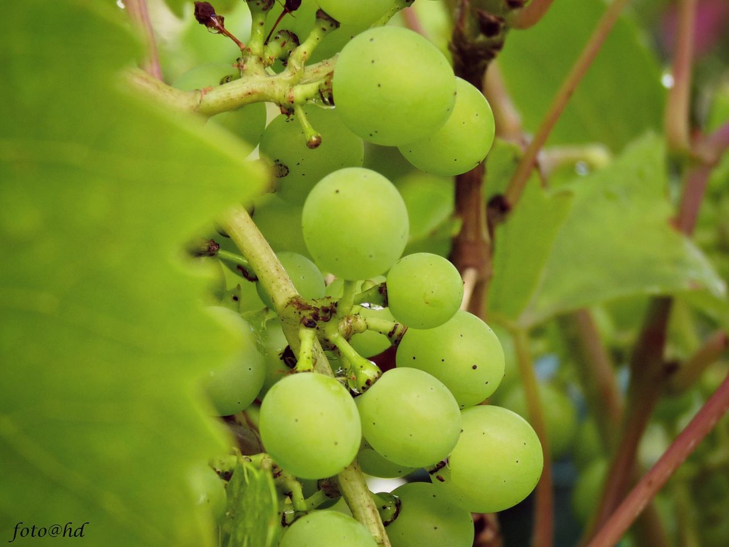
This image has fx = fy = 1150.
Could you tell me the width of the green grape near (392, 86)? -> 0.6 in
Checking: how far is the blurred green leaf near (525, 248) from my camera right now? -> 7.9 in
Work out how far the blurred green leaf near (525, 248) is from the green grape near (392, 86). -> 3.0 in
